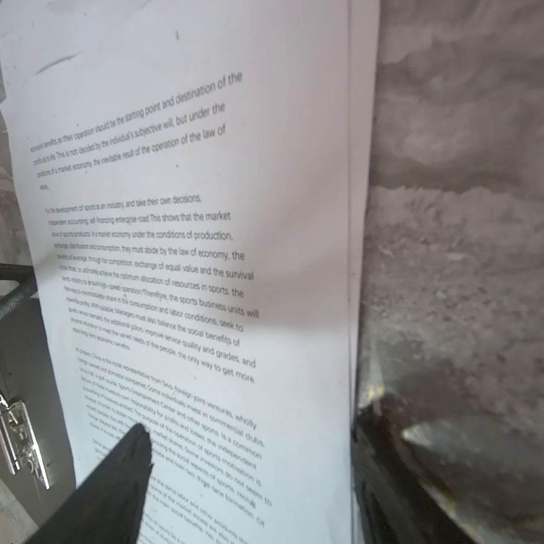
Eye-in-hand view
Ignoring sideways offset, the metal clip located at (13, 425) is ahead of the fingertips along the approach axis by 17.0 cm.
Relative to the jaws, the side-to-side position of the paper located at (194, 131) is 1.8 cm left.
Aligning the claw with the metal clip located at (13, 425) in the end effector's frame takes 26.5 cm left and 21.5 cm down.
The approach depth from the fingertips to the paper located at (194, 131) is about 5.3 cm.
